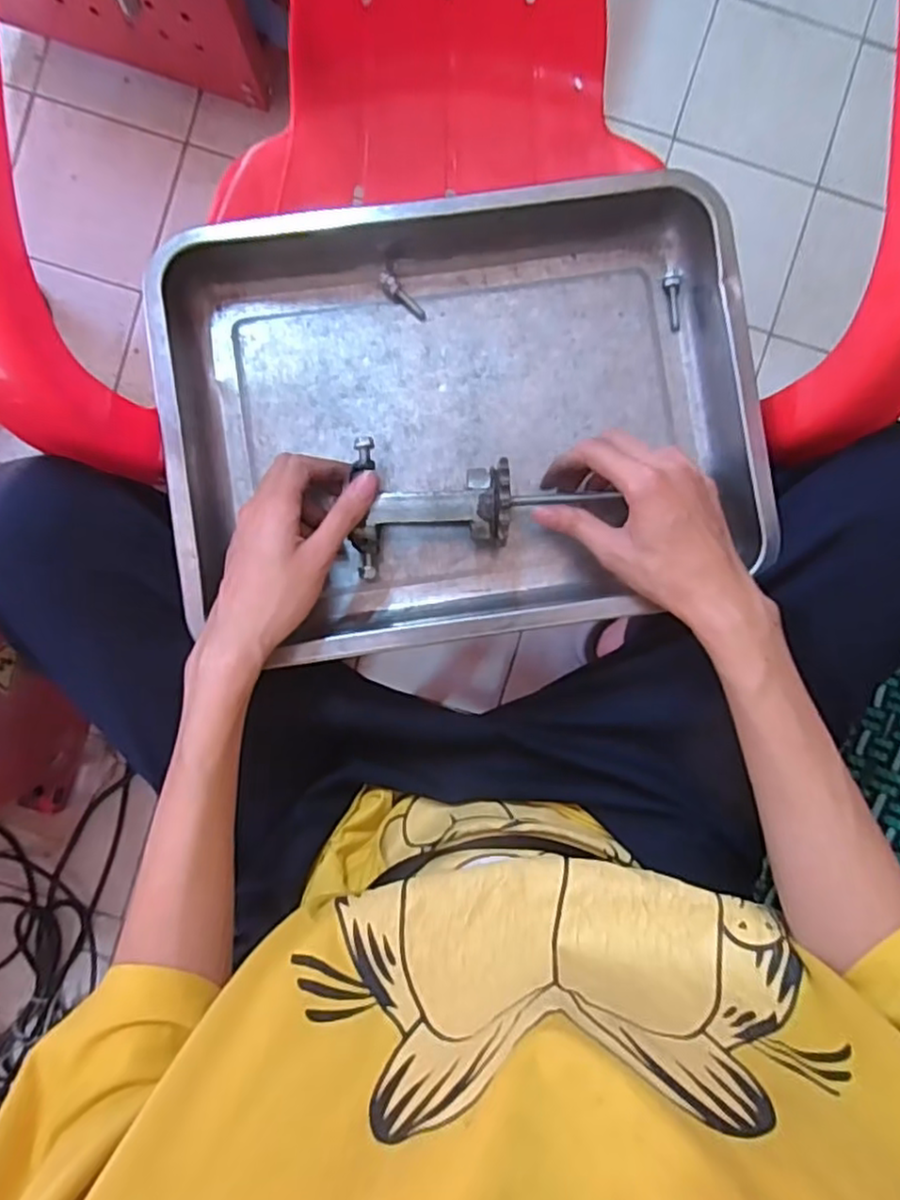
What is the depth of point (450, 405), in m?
0.428
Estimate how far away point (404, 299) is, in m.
0.475
